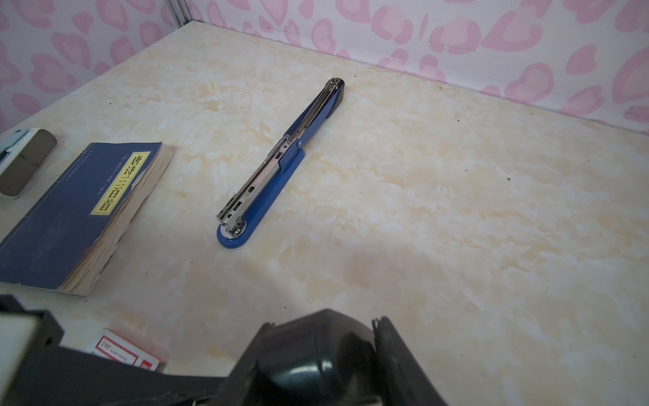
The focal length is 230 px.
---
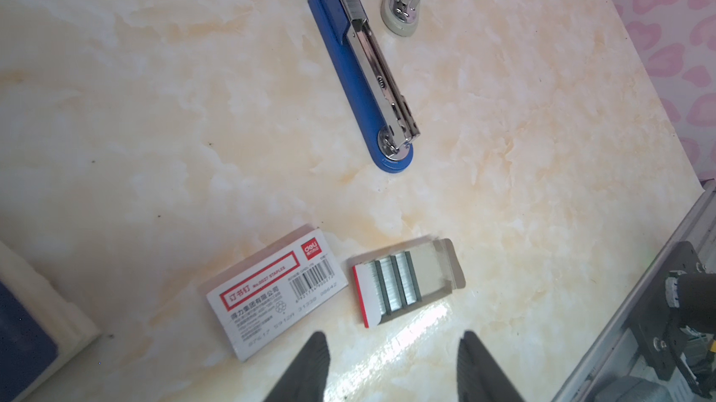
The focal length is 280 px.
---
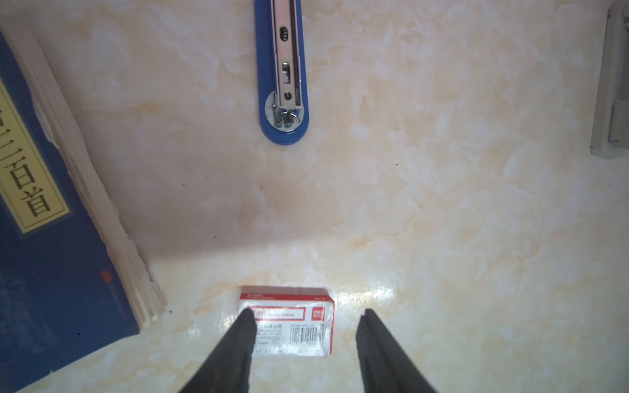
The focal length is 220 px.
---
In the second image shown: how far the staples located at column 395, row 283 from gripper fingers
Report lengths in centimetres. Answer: About 11.4 centimeters straight-line.
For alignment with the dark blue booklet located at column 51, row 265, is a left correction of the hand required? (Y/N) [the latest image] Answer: Y.
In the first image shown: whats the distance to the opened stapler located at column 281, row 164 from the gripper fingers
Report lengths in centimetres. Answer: 21.7 centimeters, roughly.
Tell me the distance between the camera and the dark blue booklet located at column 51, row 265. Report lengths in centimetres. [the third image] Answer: Somewhere near 12.9 centimeters.
